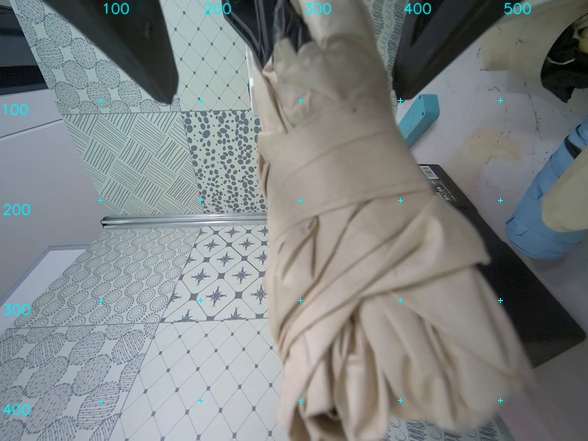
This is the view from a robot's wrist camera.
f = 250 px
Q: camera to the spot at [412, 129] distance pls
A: About 0.552 m.
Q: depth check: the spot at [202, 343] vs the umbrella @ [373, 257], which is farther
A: The spot at [202, 343].
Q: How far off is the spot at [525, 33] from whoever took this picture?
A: About 0.275 m.
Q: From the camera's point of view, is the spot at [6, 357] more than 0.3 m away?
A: Yes.
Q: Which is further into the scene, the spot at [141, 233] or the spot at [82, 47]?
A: The spot at [141, 233].
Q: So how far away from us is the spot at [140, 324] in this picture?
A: About 0.540 m.
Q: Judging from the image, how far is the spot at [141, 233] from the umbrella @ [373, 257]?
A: About 0.939 m.
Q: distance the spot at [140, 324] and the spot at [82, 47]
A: About 0.657 m.
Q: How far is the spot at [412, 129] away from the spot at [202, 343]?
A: About 0.620 m.
